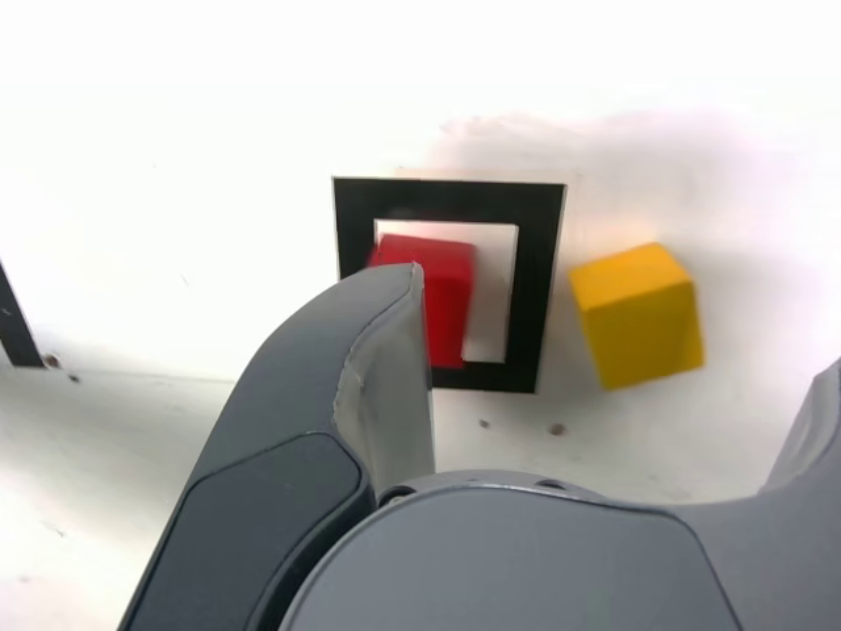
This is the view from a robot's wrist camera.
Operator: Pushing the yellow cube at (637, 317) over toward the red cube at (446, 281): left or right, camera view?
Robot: left
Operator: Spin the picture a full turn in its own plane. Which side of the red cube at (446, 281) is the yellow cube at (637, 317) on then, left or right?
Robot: right
